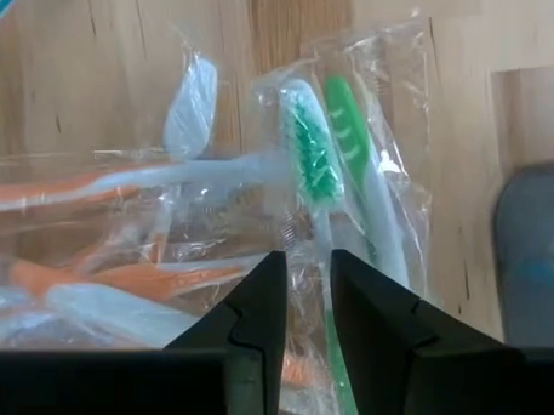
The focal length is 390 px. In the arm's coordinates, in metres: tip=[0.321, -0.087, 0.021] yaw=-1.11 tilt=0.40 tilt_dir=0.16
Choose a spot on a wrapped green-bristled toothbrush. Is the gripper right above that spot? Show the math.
Wrapped green-bristled toothbrush: pixel (312, 160)
Going straight down, the gripper lands at: (294, 248)
Offset right in the picture ≈ 0.003 m
Offset up in the picture ≈ 0.030 m
Picture right, in the arm's axes = (cos(yaw), sin(yaw)) = (cos(-1.11), sin(-1.11)) = (0.445, -0.896)
Picture up, in the arm's axes = (-sin(yaw), cos(yaw)) = (0.896, 0.445)
Move = offset right · picture right + offset up · picture up = 0.003 · (0.445, -0.896) + 0.030 · (0.896, 0.445) = (0.028, 0.011) m
Target = tip + move = (0.321, -0.087) + (0.028, 0.011) = (0.349, -0.076) m
Length of the move = √(0.028² + 0.011²) = 0.030 m
Lined up (within 0.02 m)? 0.030 ≥ 0.02, so no
